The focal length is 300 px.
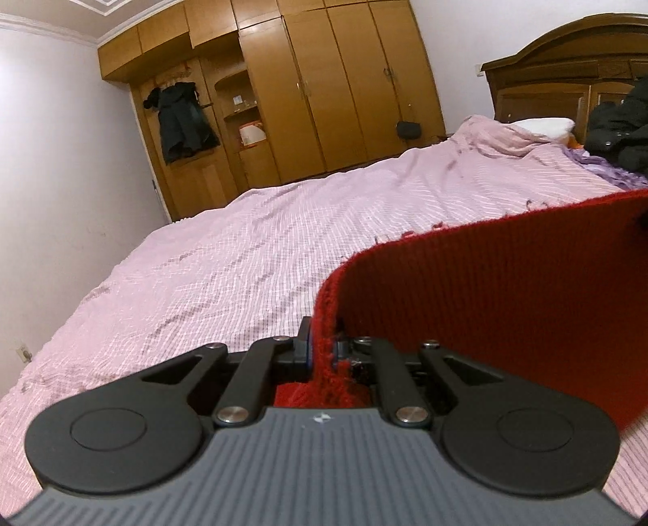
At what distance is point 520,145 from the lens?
88.1 cm

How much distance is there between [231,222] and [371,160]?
1.96 meters

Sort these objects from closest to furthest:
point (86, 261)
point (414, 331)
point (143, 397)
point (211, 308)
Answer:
point (143, 397), point (414, 331), point (211, 308), point (86, 261)

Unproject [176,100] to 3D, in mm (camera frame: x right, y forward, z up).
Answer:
(-1580, 2662, 1669)

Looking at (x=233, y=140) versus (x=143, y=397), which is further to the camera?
(x=233, y=140)

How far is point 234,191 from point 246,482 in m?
3.45

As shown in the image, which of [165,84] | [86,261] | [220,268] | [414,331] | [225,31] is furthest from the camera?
[165,84]

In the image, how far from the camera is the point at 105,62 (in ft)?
6.64

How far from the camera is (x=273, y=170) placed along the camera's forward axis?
2770mm

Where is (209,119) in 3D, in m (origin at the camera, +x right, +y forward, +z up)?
(-1.261, 2.925, 1.498)

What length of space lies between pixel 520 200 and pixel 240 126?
8.886 ft

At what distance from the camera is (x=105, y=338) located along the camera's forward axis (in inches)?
19.96

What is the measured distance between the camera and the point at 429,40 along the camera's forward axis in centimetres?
217.1

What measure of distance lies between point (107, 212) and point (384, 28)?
3.02 meters

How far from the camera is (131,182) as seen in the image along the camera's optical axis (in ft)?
8.62

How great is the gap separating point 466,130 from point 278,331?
54.71 inches

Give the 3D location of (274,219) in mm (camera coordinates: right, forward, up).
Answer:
(-160, 962, 118)

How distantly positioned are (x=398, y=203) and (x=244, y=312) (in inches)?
18.95

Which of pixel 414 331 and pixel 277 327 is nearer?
pixel 414 331

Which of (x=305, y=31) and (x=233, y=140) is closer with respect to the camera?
(x=305, y=31)

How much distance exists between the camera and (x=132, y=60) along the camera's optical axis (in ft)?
6.84

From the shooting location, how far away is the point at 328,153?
2639 millimetres

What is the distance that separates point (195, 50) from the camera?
226.3cm
